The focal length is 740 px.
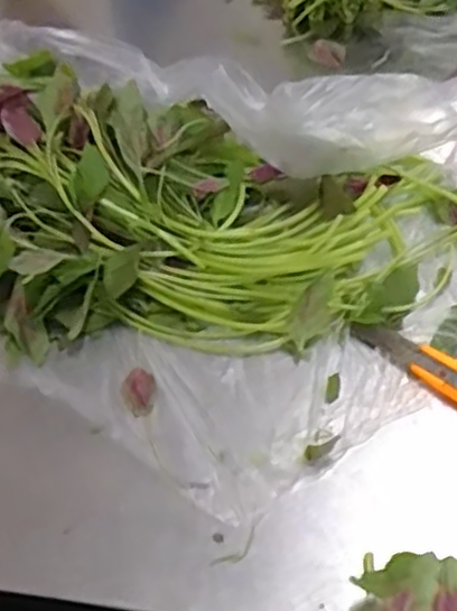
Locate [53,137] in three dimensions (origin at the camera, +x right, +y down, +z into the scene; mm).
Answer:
(-149, -143, 676)

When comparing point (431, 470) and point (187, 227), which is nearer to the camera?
point (431, 470)

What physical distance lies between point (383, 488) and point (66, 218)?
0.347 metres

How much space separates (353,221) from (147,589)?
345 millimetres

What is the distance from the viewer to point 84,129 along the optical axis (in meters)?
0.689

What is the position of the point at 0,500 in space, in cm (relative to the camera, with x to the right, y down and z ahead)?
(-16.5, 14.3, 55.2)

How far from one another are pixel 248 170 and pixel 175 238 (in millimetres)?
100

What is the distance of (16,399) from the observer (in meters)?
0.603

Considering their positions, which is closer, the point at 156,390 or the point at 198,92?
the point at 156,390

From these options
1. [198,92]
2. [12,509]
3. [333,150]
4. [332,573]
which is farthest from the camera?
[198,92]

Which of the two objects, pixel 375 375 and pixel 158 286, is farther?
pixel 158 286

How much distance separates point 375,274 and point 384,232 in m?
0.037

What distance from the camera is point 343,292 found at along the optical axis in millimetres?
616

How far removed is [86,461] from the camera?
22.29 inches

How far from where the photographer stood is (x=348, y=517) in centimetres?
51.1

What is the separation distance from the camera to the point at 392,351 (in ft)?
1.946

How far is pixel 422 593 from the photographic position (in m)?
0.366

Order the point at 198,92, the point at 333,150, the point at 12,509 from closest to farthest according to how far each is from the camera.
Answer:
1. the point at 12,509
2. the point at 333,150
3. the point at 198,92

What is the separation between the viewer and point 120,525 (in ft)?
1.729

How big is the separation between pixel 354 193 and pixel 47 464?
0.347 meters

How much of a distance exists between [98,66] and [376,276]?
1.102ft

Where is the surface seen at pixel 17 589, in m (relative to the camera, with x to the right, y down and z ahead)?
(-0.143, 0.193, 0.511)

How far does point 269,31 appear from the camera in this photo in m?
0.948
